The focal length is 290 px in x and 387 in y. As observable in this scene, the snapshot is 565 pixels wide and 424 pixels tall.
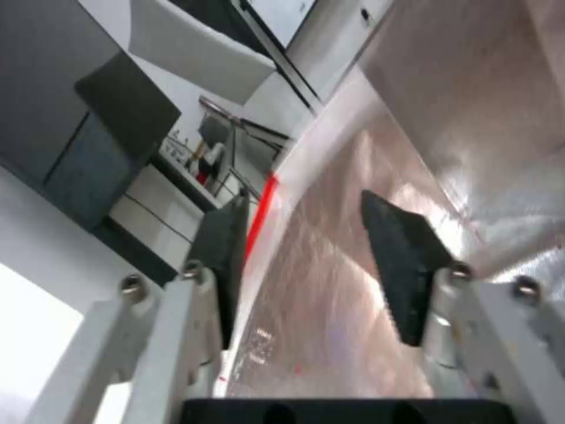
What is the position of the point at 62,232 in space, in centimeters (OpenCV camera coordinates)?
(-58.6, 4.1, 74.9)

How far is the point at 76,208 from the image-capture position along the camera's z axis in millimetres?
639

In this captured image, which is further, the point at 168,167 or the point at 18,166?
the point at 168,167

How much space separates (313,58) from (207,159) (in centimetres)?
140.3

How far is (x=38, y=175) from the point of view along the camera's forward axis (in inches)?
23.63

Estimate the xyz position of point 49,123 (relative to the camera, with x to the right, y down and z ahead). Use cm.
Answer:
(-57.4, -16.4, 69.2)

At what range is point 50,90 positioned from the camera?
29.79 inches

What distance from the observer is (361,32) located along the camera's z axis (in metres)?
2.75

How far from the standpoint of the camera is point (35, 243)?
68.3 centimetres

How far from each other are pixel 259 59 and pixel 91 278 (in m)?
1.08

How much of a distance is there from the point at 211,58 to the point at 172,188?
1.838 ft

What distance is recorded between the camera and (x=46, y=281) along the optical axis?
0.66m

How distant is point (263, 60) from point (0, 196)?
1130 millimetres

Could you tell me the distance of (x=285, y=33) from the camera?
7.967 ft

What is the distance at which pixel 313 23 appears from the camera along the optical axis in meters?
2.66

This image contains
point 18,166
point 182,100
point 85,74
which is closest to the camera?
point 18,166

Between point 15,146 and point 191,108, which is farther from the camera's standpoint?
point 191,108

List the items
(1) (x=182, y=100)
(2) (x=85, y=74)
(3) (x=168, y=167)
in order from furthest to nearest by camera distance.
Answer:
(1) (x=182, y=100)
(3) (x=168, y=167)
(2) (x=85, y=74)

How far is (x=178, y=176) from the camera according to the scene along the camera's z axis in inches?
50.03

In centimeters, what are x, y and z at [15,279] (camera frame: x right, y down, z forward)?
(-58.8, 11.0, 62.2)

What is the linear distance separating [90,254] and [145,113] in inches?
18.02

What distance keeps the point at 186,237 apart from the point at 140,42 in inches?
33.71

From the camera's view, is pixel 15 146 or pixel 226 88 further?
pixel 226 88
